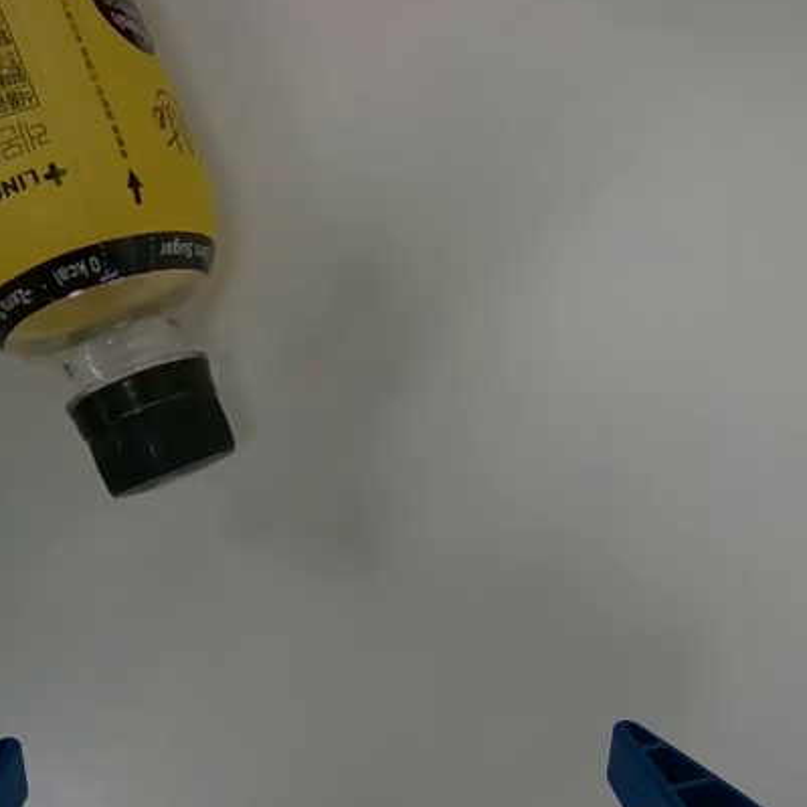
Scanning the image like a line of English text, which would you come to first, the yellow-wrapped bottle at (7, 73) or the dark cap at (144, 429)?
[A] the dark cap
[B] the yellow-wrapped bottle
-> [B] the yellow-wrapped bottle
If this picture were rotated 180 degrees, would the yellow-wrapped bottle at (7, 73) end up to the left or right of the dark cap at (144, 429)?
[A] left
[B] right
-> [B] right
